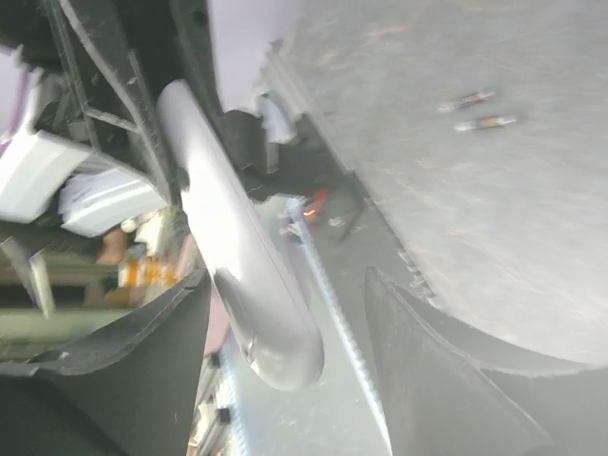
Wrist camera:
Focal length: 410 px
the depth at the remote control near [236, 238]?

~0.138 meters.

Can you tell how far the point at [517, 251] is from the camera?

~0.276 meters.

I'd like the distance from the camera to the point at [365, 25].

~0.447 meters.

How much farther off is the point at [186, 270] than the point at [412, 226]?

~0.516 meters.

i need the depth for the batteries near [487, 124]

~0.293 meters.

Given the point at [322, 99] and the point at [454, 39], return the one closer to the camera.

The point at [454, 39].

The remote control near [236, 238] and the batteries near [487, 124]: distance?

~0.230 meters.

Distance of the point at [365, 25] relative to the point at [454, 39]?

~0.142 meters.

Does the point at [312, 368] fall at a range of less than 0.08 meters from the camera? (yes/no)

No.

